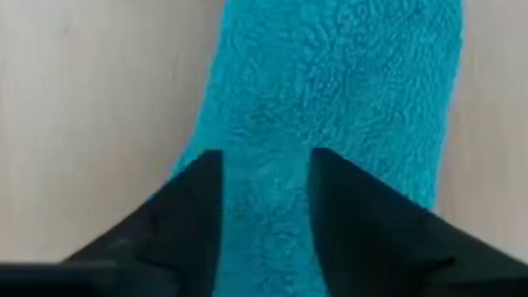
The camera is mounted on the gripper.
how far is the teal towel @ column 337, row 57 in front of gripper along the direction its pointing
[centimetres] about 2.3cm
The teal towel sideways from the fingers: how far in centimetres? 1.9cm right
